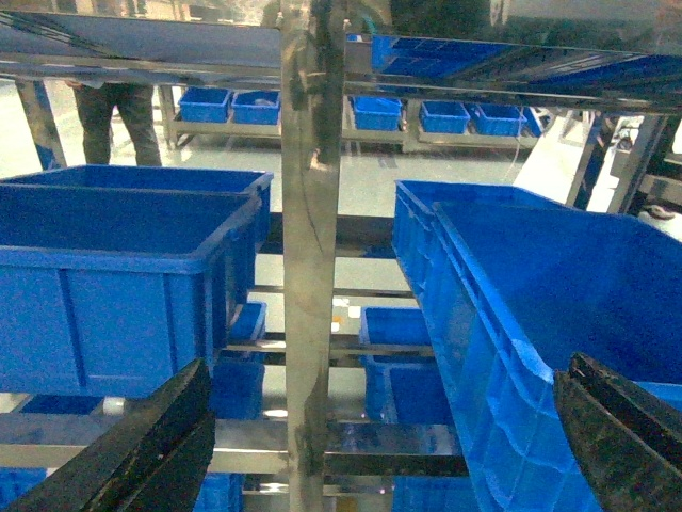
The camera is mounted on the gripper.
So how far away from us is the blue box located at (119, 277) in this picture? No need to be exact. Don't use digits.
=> Forty-two centimetres.
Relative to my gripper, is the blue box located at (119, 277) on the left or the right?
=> Left.
